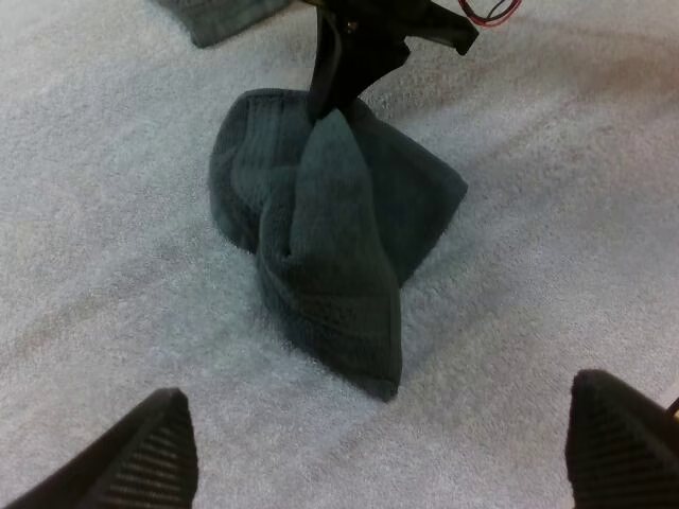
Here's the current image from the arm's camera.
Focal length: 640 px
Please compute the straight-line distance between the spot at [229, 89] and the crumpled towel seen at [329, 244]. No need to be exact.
roughly 24 cm

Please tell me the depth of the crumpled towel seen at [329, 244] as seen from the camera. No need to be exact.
roughly 36 cm

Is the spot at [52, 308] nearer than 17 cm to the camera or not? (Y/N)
N

